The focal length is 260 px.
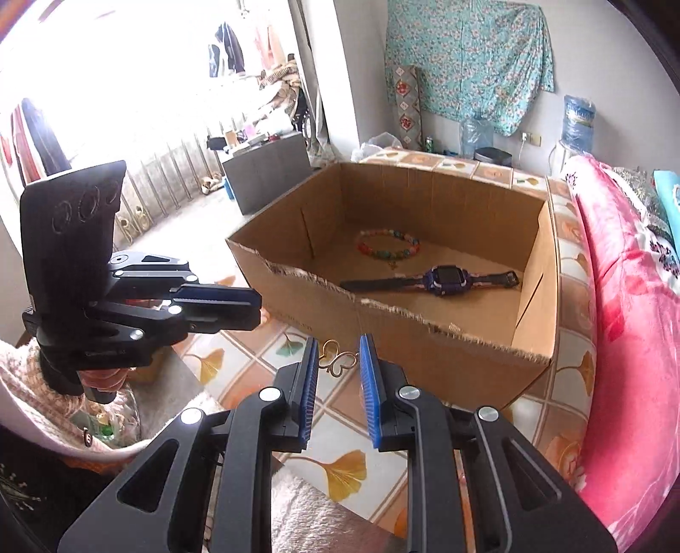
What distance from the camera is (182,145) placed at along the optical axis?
6.140 feet

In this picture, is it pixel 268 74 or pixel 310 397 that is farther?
pixel 268 74

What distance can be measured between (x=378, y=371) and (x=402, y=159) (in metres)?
0.712

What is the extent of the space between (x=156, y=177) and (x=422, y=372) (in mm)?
2541

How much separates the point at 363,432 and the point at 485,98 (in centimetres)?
216.8

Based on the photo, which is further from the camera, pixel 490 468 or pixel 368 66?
pixel 368 66

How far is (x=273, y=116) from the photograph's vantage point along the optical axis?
1615mm

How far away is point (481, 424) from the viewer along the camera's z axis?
0.199 feet

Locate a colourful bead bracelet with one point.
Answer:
(389, 249)

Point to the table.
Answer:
(340, 468)

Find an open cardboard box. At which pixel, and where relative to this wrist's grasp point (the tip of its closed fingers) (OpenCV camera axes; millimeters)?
[425, 340], offset (61, 5, 45)

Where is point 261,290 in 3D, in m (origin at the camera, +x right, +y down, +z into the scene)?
(-0.088, 0.011, 0.294)

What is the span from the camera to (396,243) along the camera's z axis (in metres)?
0.395

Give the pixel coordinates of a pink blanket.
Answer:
(629, 298)

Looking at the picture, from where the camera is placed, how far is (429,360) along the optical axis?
189mm

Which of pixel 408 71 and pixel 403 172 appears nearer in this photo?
pixel 403 172

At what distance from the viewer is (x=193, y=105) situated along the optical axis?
68.73 inches

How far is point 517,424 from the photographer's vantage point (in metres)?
0.179

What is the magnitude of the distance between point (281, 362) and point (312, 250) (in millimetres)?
176

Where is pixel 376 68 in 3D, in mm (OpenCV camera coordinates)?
(301, -1647, 1514)

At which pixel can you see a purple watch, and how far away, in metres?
(442, 279), 0.311 metres

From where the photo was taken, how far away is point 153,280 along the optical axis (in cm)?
15.5
